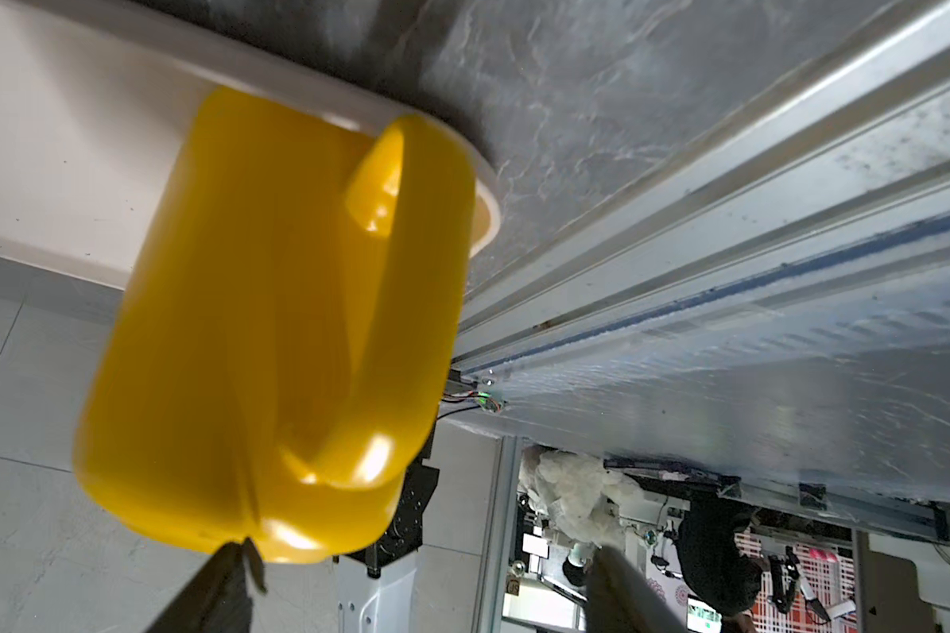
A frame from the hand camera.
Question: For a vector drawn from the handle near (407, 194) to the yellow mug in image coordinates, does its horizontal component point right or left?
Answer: left

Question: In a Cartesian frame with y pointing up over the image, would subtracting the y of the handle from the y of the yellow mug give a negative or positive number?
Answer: negative

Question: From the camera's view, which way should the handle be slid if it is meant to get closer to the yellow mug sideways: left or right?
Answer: left

